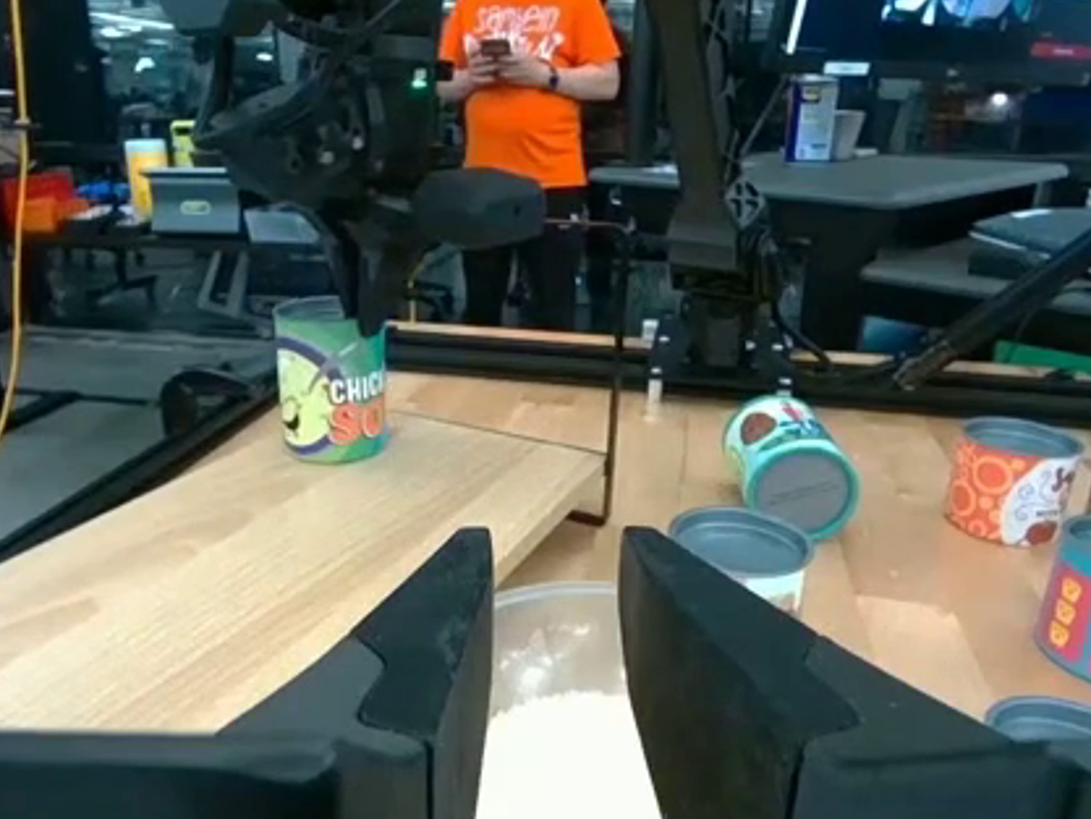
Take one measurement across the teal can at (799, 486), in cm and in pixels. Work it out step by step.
True size ~ 9.3 cm
Opposite edges: (743, 408), (834, 534)
Apparent size = sqrt((834 - 743)**2 + (534 - 408)**2) = 155 px
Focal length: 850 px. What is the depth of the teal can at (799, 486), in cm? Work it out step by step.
Depth = focal length * true size / apparent size = 850 * 9.3 / 155 = 51.0 cm
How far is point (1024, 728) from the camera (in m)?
0.306
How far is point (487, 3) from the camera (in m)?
2.262
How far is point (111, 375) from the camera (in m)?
3.406
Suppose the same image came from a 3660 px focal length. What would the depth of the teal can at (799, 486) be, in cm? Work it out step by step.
Depth = focal length * true size / apparent size = 3660 * 9.3 / 155 = 219.6 cm
